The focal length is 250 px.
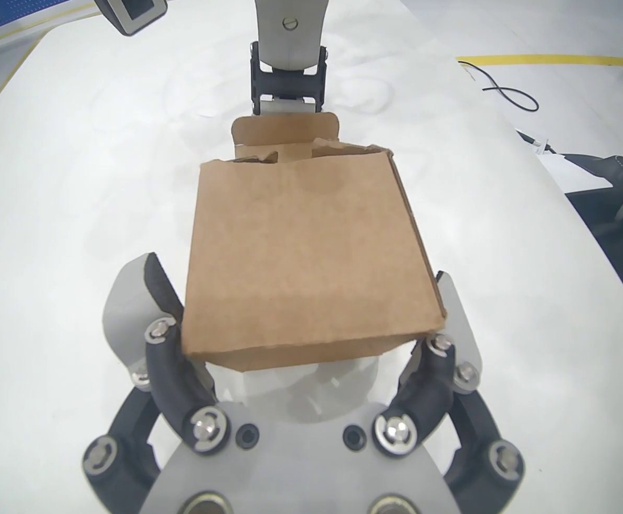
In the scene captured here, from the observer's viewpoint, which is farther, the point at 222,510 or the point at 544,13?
the point at 544,13

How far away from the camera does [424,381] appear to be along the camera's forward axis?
0.237 ft

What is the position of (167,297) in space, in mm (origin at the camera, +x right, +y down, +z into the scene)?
(-51, 14, 86)

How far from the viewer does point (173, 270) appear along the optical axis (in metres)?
0.170

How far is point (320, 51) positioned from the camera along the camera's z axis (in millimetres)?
155

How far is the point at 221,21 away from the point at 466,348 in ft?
1.595

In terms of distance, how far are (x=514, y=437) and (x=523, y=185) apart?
19.2 centimetres

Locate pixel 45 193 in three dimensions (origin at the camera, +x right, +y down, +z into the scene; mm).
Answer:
(-235, -56, 201)

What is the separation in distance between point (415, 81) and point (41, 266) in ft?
1.289

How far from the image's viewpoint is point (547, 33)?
1527 mm

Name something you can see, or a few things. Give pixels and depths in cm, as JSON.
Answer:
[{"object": "carton", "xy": [301, 262], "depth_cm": 8.5}]

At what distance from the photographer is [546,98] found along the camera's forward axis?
3.958ft

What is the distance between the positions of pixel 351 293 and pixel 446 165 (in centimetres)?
19.7

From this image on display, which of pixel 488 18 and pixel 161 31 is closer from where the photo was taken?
pixel 161 31

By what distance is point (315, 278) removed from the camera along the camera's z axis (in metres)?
0.082

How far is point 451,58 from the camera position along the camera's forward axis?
306 mm

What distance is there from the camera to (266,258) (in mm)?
85

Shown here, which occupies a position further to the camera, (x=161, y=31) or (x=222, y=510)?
(x=161, y=31)
